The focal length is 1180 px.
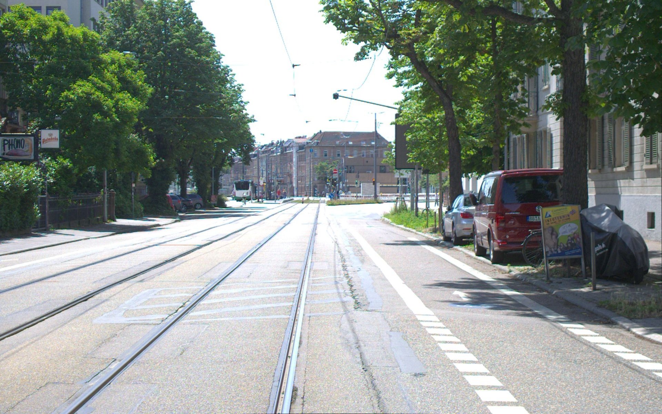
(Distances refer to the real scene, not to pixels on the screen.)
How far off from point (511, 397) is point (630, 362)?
9.47ft

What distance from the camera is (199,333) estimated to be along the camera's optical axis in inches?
506

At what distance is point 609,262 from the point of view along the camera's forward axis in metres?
19.6

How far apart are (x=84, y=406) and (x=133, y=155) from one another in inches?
1875

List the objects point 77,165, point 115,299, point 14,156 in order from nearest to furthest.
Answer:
point 115,299 < point 14,156 < point 77,165

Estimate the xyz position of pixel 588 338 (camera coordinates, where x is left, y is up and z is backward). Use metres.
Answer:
(-2.93, -1.52, -13.32)

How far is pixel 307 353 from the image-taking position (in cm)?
1127

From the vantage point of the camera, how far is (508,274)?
77.8 feet

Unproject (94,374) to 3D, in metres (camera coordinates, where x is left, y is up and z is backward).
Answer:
(1.94, -1.41, -9.79)

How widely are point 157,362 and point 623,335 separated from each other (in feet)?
20.0

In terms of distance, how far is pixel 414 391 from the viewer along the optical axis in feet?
30.1

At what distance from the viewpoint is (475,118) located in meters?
40.4

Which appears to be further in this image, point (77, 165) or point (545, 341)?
point (77, 165)

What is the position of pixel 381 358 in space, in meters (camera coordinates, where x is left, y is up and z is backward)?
(-0.48, -1.43, -10.90)

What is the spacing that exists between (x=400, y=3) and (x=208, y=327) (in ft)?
83.0

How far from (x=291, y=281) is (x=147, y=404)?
11815 millimetres

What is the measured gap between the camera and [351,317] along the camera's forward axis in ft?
48.0

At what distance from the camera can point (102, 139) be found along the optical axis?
175 feet

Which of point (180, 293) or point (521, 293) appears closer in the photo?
point (180, 293)

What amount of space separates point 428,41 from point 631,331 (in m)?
22.2

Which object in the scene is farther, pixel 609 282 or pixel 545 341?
pixel 609 282

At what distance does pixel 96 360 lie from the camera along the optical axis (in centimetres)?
1070

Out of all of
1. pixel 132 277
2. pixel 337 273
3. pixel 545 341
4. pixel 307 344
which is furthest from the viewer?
pixel 337 273
